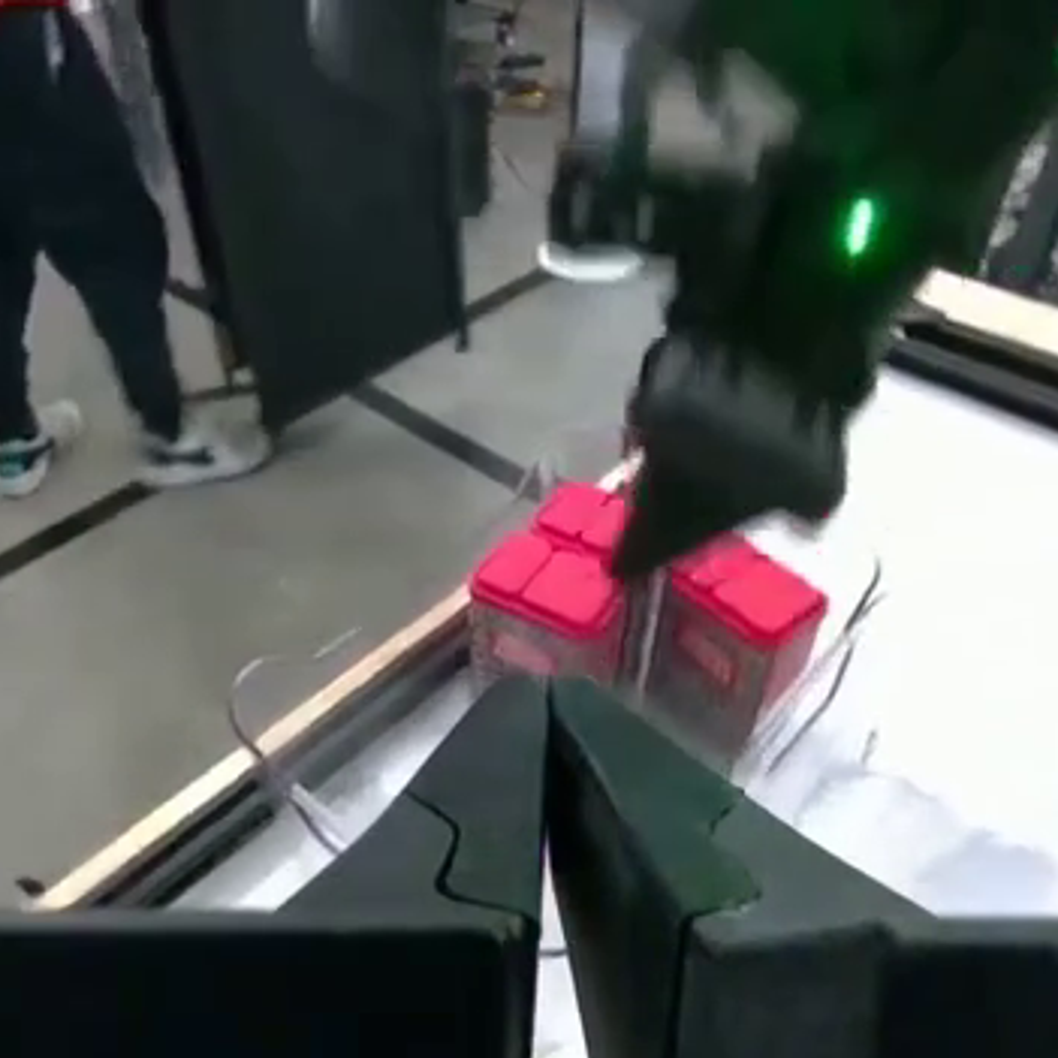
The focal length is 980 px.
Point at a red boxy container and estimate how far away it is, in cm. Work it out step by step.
Location: (547, 598)
Opposite edges: (471, 605), (625, 605)
Size in pixels = 625 - 471 = 154 px
Actual size ≈ 7.0 cm
Depth = focal length · actual size / size in pixels = 980 · 7.0 / 154 = 44.5 cm
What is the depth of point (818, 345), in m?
0.28
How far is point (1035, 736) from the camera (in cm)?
47.8
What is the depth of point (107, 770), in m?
1.54
